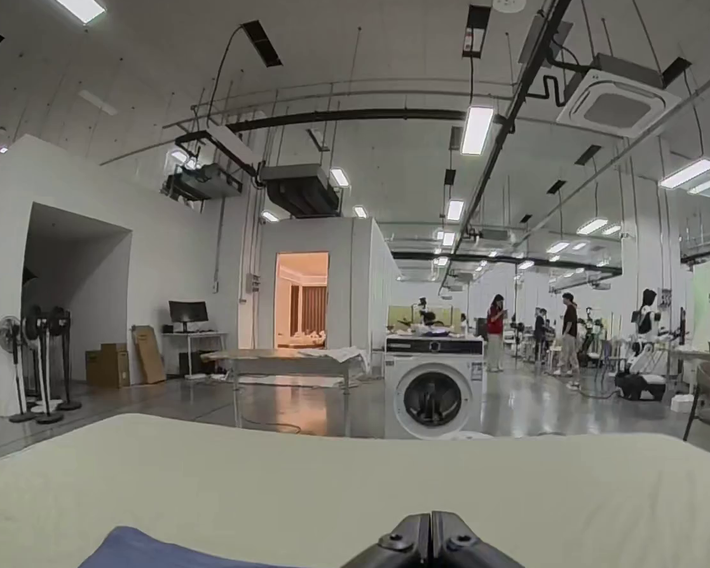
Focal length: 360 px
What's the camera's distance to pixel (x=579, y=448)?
0.80 m
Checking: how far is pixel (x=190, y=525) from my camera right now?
0.50 m
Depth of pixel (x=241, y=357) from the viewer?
2.17 m
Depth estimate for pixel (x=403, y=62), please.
5.52 m
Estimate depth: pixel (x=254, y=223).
7.38 m
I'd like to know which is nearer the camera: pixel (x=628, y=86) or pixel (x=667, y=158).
pixel (x=628, y=86)
